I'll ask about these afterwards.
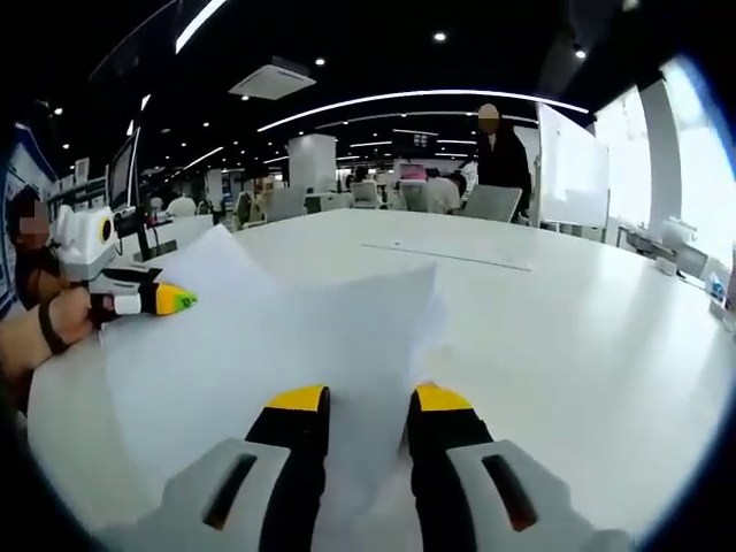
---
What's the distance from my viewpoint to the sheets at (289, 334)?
7.0 inches

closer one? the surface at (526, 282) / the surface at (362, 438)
The surface at (362, 438)

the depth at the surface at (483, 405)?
4.4 inches

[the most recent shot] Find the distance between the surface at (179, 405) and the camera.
3.8 inches

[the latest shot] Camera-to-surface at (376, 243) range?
18.1 inches

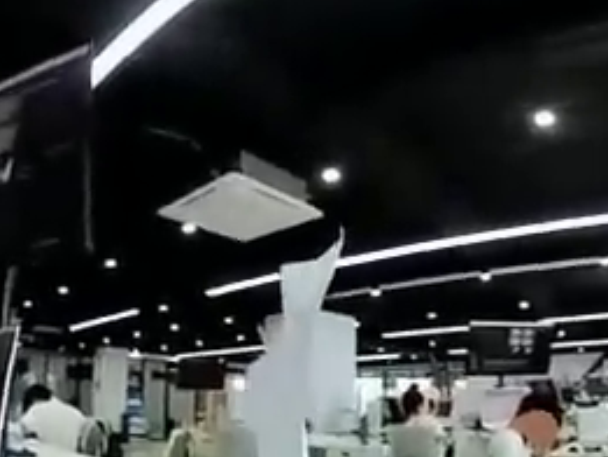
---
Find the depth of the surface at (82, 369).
180.1 inches

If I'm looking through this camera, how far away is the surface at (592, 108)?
106.9 inches

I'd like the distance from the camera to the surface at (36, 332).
177.3 inches

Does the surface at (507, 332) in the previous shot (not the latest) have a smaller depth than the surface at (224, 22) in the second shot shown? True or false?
True

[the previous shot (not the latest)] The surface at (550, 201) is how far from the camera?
34.1 inches

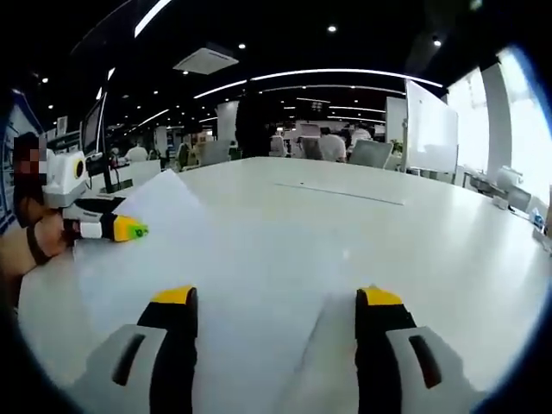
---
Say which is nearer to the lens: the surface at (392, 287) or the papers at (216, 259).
The surface at (392, 287)

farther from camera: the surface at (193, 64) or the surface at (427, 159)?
The surface at (193, 64)

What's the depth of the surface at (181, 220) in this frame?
9.4 inches

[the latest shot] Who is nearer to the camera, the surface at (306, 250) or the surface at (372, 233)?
The surface at (306, 250)

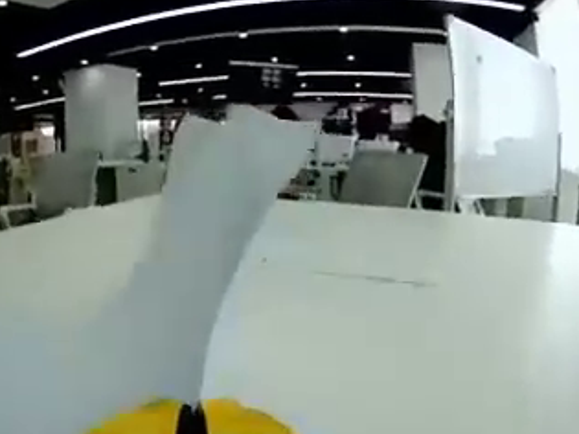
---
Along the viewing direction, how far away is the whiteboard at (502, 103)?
49.0 inches

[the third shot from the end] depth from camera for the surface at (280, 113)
124.4 inches

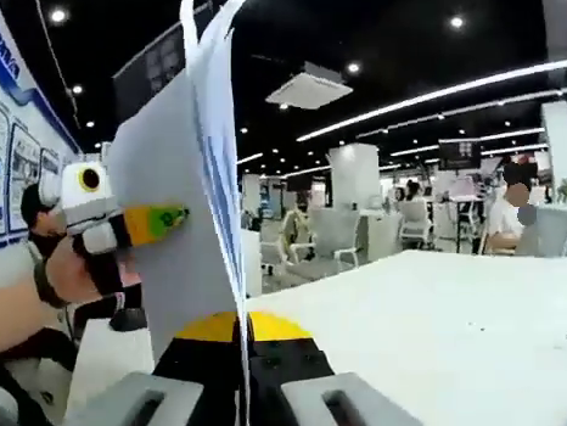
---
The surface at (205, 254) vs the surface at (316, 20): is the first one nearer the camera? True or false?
True

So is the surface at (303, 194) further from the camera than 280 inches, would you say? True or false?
False

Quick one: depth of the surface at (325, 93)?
128.8 inches

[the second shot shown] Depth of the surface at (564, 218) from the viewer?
152.3 inches

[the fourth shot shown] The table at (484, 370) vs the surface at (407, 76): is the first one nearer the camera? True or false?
True

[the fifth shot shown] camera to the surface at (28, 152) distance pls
68.7 inches

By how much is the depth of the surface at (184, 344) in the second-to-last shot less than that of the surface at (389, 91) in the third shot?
139.9 inches

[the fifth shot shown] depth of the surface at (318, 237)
107.4 inches

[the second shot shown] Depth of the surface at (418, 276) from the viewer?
208.3 inches

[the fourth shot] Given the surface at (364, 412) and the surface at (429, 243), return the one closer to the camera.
The surface at (364, 412)

